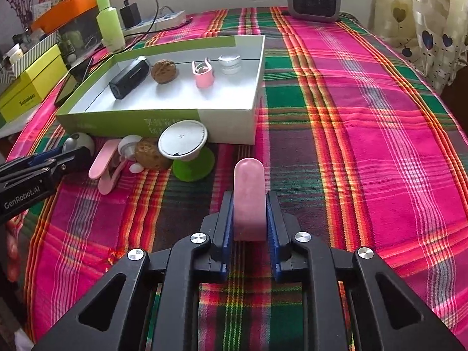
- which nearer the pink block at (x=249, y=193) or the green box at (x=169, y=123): the pink block
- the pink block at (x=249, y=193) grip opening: 2 centimetres
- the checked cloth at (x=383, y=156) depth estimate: 14 centimetres
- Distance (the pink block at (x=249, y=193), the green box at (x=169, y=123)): 9 centimetres
